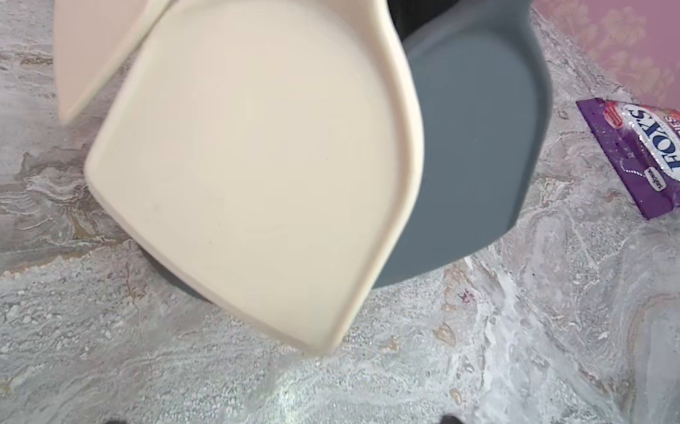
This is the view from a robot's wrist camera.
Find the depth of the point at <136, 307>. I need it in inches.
8.6

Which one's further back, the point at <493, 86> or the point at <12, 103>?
point at <12, 103>

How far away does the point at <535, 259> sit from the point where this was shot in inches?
14.4

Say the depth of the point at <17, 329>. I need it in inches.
7.5

